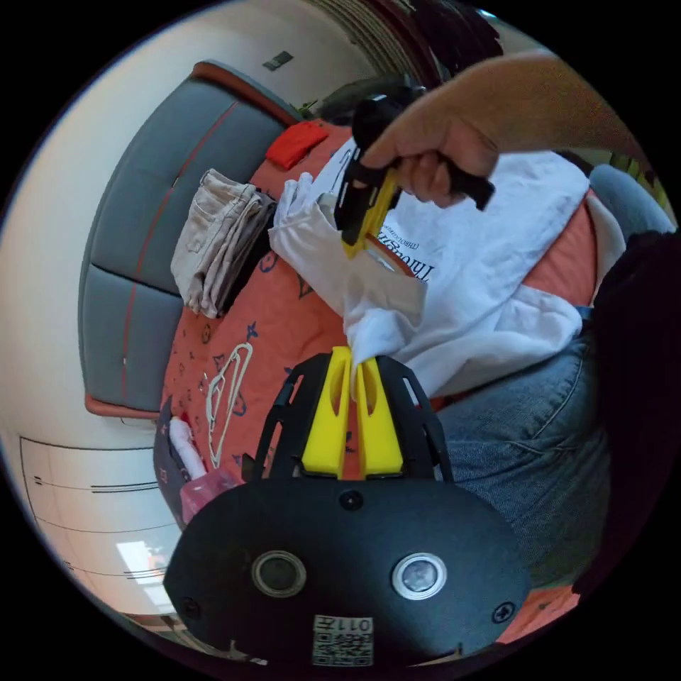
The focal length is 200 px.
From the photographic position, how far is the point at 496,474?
0.354 ft

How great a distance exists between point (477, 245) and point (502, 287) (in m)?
0.078

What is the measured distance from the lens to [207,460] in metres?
0.637

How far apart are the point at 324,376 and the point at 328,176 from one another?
0.552 meters

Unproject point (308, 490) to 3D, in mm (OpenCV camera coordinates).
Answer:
(-11, 42, 48)

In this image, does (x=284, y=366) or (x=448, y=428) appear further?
(x=284, y=366)

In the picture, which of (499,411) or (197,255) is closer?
(499,411)

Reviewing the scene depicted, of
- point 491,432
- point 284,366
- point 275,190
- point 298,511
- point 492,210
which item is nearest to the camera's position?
point 298,511

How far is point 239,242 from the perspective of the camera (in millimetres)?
480

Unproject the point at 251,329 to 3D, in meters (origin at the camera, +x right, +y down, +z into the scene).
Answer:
(-0.254, -0.045, 0.507)

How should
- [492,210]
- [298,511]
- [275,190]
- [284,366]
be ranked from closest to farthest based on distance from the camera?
[298,511], [492,210], [284,366], [275,190]

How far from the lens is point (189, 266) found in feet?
1.635

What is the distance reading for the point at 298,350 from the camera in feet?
1.368

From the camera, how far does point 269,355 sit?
18.19 inches

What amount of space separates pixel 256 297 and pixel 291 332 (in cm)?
18.7

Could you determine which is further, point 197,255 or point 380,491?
point 197,255

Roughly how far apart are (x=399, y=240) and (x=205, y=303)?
0.554 metres

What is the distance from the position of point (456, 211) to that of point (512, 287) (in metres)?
0.159

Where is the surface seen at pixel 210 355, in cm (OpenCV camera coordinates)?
(-48.8, 3.5, 62.7)

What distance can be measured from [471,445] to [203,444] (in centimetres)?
94.6

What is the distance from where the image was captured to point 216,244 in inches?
17.47

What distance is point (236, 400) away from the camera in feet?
1.692

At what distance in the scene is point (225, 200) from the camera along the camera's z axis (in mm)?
413
